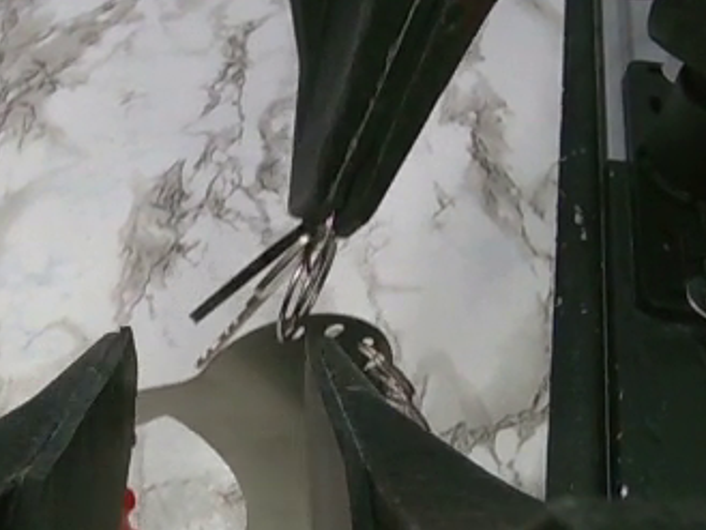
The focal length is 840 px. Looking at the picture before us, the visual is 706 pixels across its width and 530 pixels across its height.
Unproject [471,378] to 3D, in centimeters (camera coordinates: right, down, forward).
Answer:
(5.2, 5.1, 39.0)

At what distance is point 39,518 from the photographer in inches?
3.24

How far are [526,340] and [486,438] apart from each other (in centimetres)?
5.9

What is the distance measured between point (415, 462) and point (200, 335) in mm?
307

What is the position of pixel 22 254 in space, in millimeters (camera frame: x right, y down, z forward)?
(-169, -5, 414)

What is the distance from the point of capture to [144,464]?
34.6cm

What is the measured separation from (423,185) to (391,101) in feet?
1.126

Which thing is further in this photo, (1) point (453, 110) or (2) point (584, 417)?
(1) point (453, 110)

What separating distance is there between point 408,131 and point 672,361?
1.031ft

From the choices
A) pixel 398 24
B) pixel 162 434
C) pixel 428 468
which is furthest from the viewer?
pixel 162 434

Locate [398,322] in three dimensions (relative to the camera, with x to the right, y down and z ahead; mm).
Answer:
(20, 27, 406)

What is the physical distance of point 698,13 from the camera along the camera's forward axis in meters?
0.387

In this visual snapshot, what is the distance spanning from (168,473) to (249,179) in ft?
0.589

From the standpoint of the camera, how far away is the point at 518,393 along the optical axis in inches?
15.21

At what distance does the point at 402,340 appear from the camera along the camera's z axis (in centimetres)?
40.0

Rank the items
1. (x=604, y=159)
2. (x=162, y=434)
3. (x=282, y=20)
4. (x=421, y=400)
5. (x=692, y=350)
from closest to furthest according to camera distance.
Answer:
(x=162, y=434), (x=421, y=400), (x=692, y=350), (x=604, y=159), (x=282, y=20)

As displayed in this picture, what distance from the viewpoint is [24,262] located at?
1.344 ft

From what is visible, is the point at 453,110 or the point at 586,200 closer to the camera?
the point at 586,200

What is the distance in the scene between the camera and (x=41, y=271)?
40.8cm

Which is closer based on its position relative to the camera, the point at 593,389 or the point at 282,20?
the point at 593,389

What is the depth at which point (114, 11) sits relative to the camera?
55.9 centimetres

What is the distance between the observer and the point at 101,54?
20.75 inches

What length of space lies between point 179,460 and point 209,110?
0.755 feet
